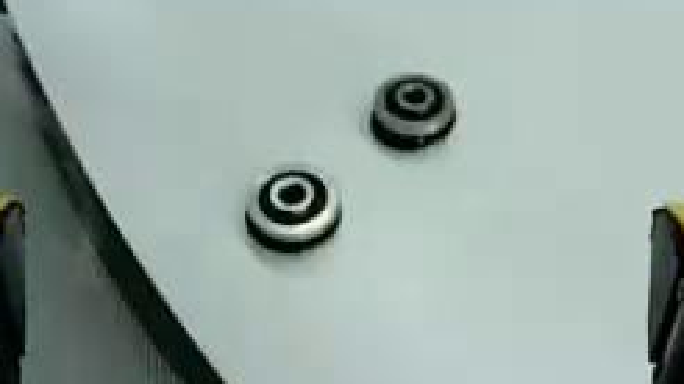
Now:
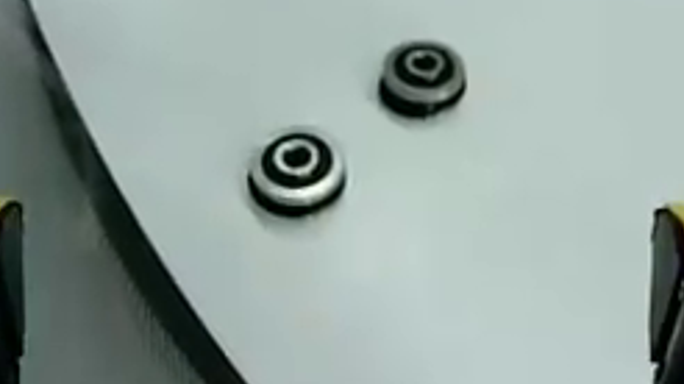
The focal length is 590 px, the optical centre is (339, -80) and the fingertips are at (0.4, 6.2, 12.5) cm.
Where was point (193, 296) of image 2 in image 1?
[193, 329]
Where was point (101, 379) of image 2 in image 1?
out of view
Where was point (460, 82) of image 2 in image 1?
[450, 113]
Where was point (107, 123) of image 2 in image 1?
[101, 165]
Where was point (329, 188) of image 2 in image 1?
[325, 223]
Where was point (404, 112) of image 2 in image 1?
[396, 145]
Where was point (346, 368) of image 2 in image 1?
out of view
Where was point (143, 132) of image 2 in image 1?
[139, 171]
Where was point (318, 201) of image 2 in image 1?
[314, 237]
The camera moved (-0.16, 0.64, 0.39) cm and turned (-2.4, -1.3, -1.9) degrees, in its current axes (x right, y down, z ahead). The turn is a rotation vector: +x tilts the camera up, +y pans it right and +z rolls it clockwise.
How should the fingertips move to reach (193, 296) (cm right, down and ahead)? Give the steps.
Same point in image 1: (193, 329)
Lens distortion: too large to triangulate
Estimated depth ~ 19.7 cm
Right of the camera ~ -5.9 cm
Down from the camera ~ 15.1 cm
From the fingertips = (right, down, depth) - fingertips = (-5.9, 15.1, 19.7) - (0.4, 6.2, 12.5) = (-6.3, 8.9, 7.2) cm
Would the fingertips close on that exact spot? no
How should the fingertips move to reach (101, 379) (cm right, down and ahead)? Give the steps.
Same point in image 1: out of view, so can't triangulate
Estimated depth ~ 14.9 cm
Right of the camera ~ -8.5 cm
Down from the camera ~ 16.3 cm
From the fingertips = (right, down, depth) - fingertips = (-8.5, 16.3, 14.9) - (0.4, 6.2, 12.5) = (-8.9, 10.1, 2.4) cm
Would the fingertips close on that exact spot? no
